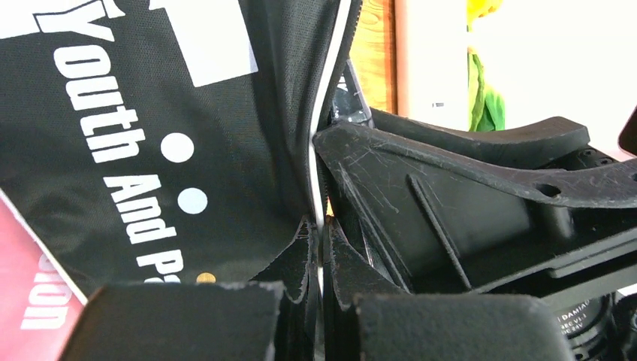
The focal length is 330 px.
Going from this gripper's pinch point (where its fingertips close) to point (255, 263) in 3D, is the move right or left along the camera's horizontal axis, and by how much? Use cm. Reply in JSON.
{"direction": "left", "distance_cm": 3.1}

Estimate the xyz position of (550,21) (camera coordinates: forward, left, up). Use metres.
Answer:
(0.584, -0.412, 0.295)

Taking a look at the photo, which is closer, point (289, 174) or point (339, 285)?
point (339, 285)

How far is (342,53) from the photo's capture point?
0.350 ft

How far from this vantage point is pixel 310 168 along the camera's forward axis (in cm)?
12.1

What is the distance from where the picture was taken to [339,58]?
0.351ft

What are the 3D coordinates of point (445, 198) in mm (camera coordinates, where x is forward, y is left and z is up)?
(121, -45, -5)

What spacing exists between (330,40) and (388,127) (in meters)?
0.050

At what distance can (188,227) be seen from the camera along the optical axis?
0.144 metres

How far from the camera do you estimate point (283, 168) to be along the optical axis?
0.442 ft

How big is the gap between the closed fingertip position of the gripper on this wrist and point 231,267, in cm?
4.8

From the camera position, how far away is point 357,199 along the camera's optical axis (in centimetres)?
12.1

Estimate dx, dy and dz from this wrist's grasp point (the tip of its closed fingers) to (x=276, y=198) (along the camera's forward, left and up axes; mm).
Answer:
(-7, 19, 11)

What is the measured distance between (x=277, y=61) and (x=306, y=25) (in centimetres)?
1.5

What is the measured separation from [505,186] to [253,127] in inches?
3.81

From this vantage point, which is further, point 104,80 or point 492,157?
point 492,157

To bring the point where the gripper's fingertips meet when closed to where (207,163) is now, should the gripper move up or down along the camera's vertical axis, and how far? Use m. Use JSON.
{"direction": "up", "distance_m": 0.026}

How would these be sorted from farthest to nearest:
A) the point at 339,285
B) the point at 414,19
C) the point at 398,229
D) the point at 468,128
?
the point at 468,128, the point at 414,19, the point at 398,229, the point at 339,285

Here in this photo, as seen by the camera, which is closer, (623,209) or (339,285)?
(339,285)

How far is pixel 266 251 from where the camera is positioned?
15.2 centimetres

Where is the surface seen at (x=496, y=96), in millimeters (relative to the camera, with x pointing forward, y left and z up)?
(554, -295, 150)

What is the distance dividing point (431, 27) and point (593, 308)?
365mm

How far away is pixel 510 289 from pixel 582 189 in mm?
45

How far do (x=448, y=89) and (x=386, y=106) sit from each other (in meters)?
0.084

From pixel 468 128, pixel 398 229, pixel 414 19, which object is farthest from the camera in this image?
pixel 468 128

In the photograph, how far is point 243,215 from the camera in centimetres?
14.5

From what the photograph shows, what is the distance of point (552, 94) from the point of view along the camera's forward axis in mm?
609
